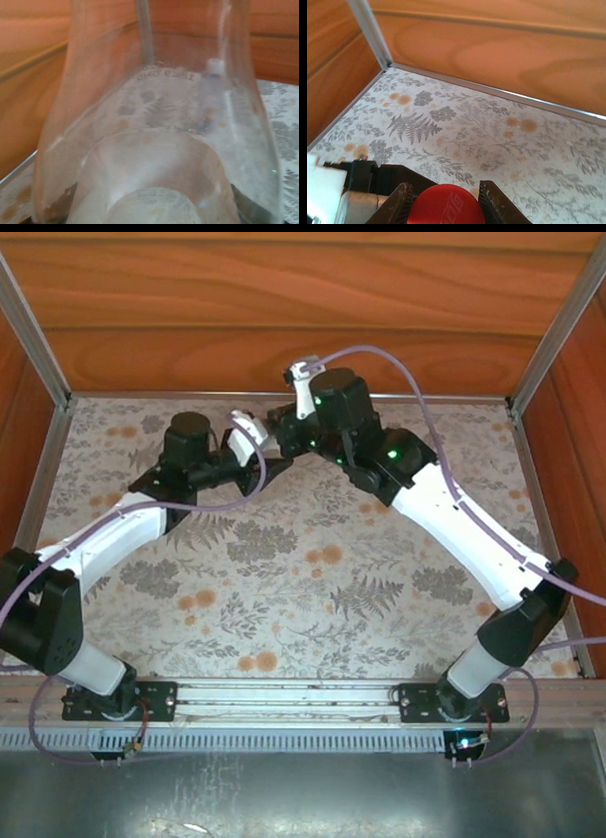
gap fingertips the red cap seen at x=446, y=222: 2.3 centimeters
